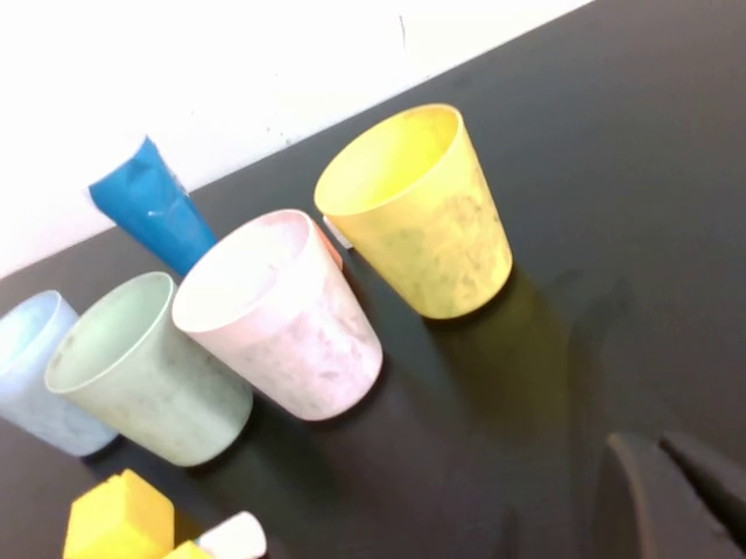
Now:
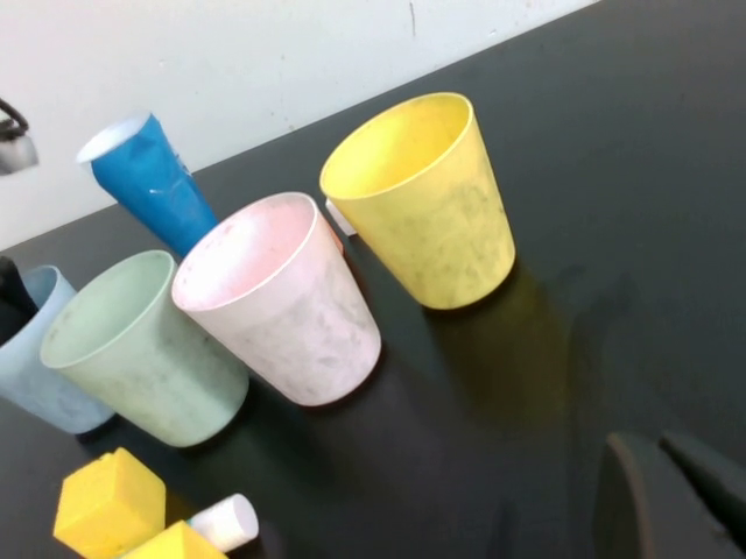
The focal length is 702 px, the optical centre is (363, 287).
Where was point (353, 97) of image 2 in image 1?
[347, 110]
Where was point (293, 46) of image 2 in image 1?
[285, 62]
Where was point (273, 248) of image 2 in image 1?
[271, 265]
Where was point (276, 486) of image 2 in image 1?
[283, 502]
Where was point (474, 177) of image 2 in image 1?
[468, 187]
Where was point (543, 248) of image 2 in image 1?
[540, 254]
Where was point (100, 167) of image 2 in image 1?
[98, 191]
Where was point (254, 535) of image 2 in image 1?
[262, 552]
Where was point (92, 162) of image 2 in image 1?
[90, 187]
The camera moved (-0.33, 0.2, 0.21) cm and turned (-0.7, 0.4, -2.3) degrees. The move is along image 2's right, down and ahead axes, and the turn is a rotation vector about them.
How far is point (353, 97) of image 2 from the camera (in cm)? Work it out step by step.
Same point in image 1: (347, 110)
Lens distortion: small
Corrected for the turn = (347, 110) rotated by (0.7, -0.4, 2.3) degrees = (349, 100)
Shift in x = 349 - 353 = -4 px, too small to triangulate
Depth ≈ 57.5 cm
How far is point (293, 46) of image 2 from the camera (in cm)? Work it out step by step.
Same point in image 1: (285, 62)
Lens distortion: small
Corrected for the turn = (285, 62) rotated by (0.7, -0.4, 2.3) degrees = (289, 49)
Shift in x = 289 - 293 = -4 px, too small to triangulate
Depth ≈ 55.1 cm
